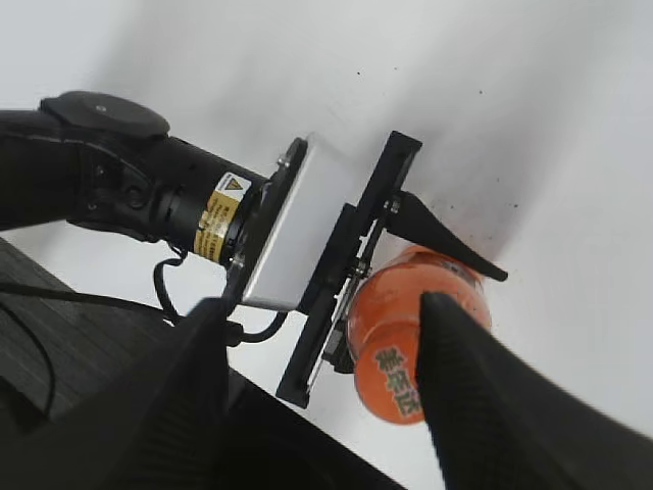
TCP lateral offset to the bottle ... Right: 2.3 cm.
